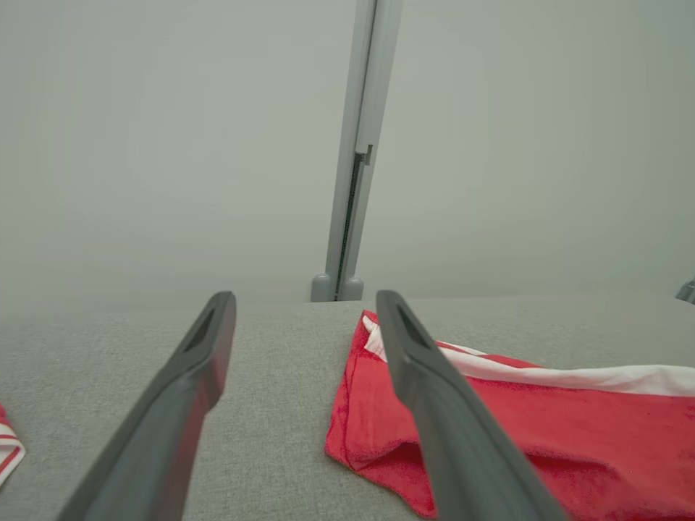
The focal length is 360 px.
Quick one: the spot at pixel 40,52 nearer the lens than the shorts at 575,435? no
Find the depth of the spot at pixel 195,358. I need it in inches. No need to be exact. 3 in
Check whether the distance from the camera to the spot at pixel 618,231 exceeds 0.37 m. yes
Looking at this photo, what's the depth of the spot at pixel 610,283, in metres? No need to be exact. 0.94 m
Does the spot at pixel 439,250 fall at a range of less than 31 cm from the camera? no
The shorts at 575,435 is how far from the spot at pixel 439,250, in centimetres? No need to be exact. 55 cm
